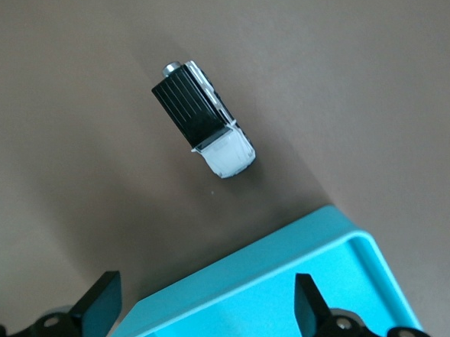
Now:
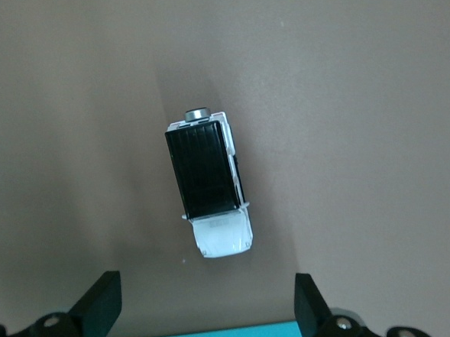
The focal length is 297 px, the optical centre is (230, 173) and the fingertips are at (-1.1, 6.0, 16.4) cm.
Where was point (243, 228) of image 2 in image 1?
[240, 142]
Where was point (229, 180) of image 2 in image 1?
[212, 107]
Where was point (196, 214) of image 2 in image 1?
[198, 142]
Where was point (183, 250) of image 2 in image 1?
[209, 183]
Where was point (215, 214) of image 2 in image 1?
[212, 137]
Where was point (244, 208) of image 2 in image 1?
[234, 125]
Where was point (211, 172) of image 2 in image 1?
[195, 105]
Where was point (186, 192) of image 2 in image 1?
[184, 128]
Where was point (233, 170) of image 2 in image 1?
[213, 98]
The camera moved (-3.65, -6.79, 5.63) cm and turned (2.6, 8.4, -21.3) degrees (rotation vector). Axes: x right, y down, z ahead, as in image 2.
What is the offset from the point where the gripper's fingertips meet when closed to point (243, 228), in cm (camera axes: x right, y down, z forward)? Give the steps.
Same point in image 1: (240, 142)
Lens distortion: small
With the camera's turn undone = (240, 142) rotated by (-2.6, -8.4, 21.3) degrees = (205, 153)
Parallax in y = 153 − 228 = -75 px
Pixels from centre = 153 − 173 = -20 px
Depth = (focal length × move down − pixels from centre × move ahead) ÷ parallax = (297 × (-6.79) − (-20) × 5.63) ÷ (-75) = (-2016.63 − (-112.6)) ÷ (-75) = -1904.03 ÷ (-75) = 25.4 cm
Right of the camera = (x − centre x) × depth ÷ focal length = (243 − 230) × 25.4 ÷ 297 = 1.1 cm
Down from the camera = (y − centre y) × depth ÷ focal length = (228 − 173) × 25.4 ÷ 297 = 4.7 cm
From the fingertips = (right, down, depth) − fingertips = (1.1, 4.7, 25.4) − (-1.1, 6.0, 16.4) = (2.2, -1.3, 9.0) cm
Between the fingers? no
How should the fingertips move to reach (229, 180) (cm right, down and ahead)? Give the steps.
Same point in image 1: (212, 107)
Lens distortion: small
With the camera's turn undone = (212, 107) rotated by (-2.6, -8.4, 21.3) degrees = (192, 110)
Parallax in y = 110 − 180 = -70 px
Pixels from centre = 110 − 173 = -63 px
Depth = (focal length × move down − pixels from centre × move ahead) ÷ parallax = (297 × (-6.79) − (-63) × 5.63) ÷ (-70) = (-2016.63 − (-354.69)) ÷ (-70) = -1661.94 ÷ (-70) = 23.7 cm
Right of the camera = (x − centre x) × depth ÷ focal length = (229 − 230) × 23.7 ÷ 297 = -0.1 cm
Down from the camera = (y − centre y) × depth ÷ focal length = (180 − 173) × 23.7 ÷ 297 = 0.6 cm
From the fingertips = (right, down, depth) − fingertips = (-0.1, 0.6, 23.7) − (-1.1, 6.0, 16.4) = (1.0, -5.4, 7.3) cm
Between the fingers? no
